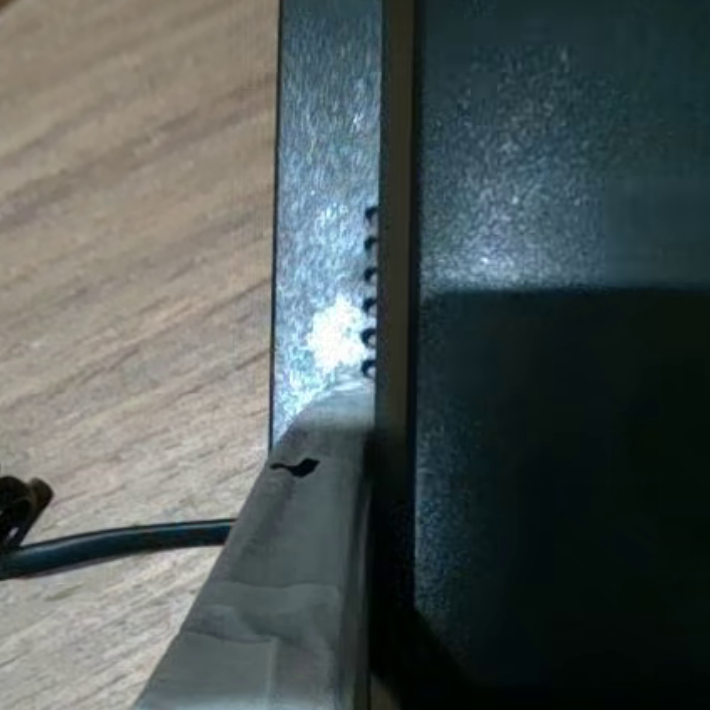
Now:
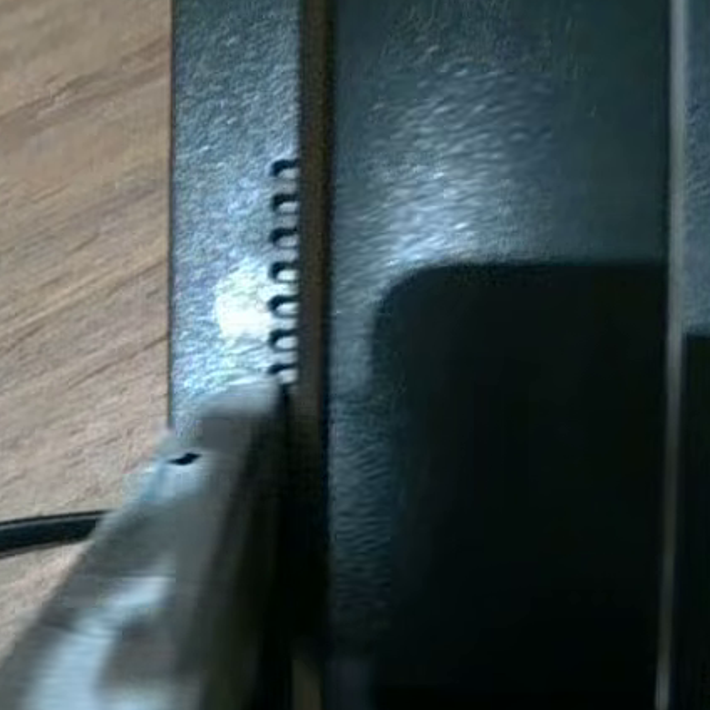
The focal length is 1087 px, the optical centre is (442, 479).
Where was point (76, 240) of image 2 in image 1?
[168, 270]
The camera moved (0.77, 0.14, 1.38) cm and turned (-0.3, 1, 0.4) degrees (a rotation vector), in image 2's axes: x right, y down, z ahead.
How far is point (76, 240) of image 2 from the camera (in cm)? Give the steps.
Same point in image 1: (168, 270)
Lens distortion: small
Corrected for the turn = (168, 270) rotated by (0.3, -1, -0.4) degrees = (146, 265)
Shift in x = 146 - 76 = 70 px
Pixels from centre = 146 - 442 = -296 px
Depth = (focal length * move right - pixels from centre * move ahead) / shift = (1087 * 0.77 - (-296) * 1.38) / 70 = (836.99 - (-408.48)) / 70 = 1245.47 / 70 = 17.8 cm
